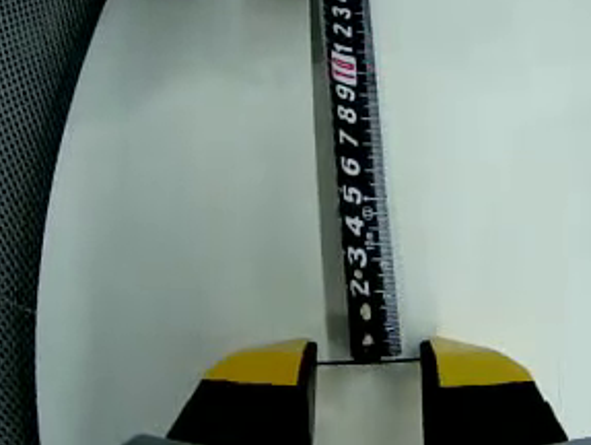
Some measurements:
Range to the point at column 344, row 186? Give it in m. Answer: 0.144m
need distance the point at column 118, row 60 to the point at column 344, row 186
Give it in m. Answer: 0.129m
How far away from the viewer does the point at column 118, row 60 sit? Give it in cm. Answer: 18.9cm
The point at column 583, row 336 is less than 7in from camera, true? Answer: yep
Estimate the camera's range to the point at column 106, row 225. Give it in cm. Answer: 16.5cm
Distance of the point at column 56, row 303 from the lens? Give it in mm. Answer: 160mm
